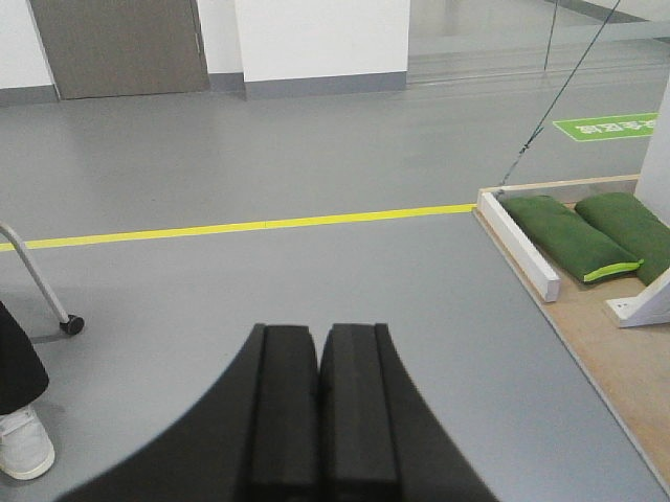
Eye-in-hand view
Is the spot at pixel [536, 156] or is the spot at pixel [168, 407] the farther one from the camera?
The spot at pixel [536, 156]
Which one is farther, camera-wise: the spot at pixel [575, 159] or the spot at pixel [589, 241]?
The spot at pixel [575, 159]
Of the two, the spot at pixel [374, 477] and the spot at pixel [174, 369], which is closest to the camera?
The spot at pixel [374, 477]
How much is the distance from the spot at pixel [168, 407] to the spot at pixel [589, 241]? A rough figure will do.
4 ft
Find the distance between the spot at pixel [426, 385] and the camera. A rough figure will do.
4 ft
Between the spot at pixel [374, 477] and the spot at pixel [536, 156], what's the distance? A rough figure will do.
8 ft
